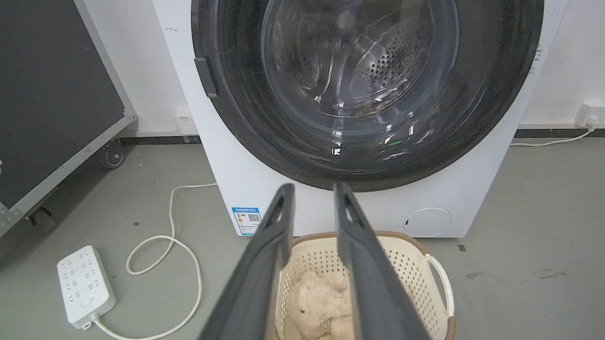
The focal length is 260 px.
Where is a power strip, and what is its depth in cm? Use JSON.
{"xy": [90, 300], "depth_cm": 58.6}
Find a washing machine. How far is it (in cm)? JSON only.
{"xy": [361, 90], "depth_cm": 47.7}
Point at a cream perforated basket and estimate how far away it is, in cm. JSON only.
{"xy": [315, 257], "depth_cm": 56.2}
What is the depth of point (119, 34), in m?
0.918
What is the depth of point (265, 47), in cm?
41.6
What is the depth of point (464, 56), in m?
0.382
